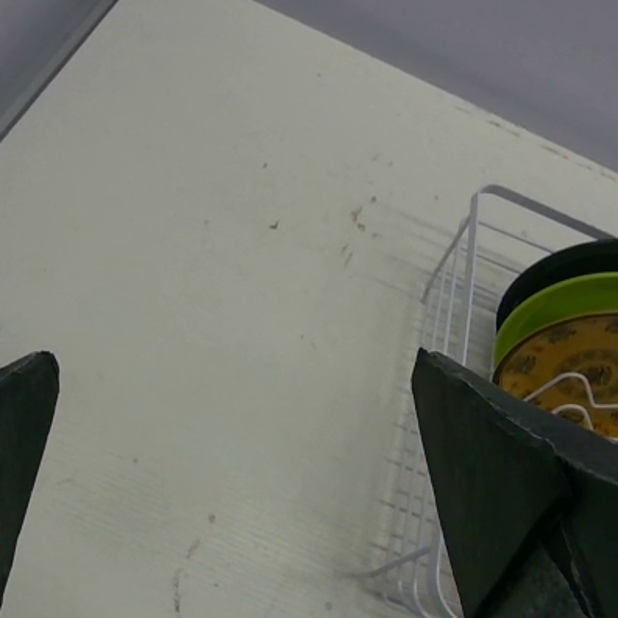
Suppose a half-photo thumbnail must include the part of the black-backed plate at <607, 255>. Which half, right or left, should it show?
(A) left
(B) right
B

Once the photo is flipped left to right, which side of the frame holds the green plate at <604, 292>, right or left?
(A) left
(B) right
A

